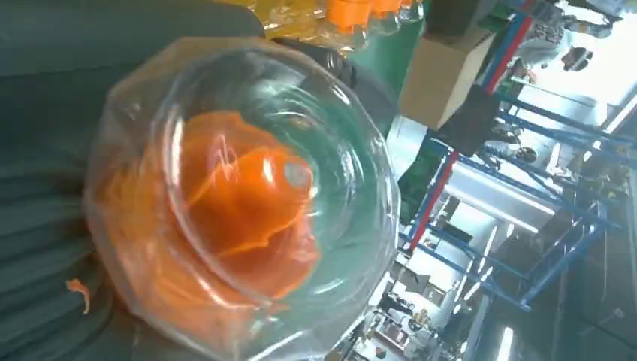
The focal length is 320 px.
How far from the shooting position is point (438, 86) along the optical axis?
811 millimetres

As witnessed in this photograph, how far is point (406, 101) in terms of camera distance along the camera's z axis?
2.881 ft

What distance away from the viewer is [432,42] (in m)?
0.765

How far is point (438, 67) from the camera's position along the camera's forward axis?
0.787m

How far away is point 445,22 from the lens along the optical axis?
2.428 ft
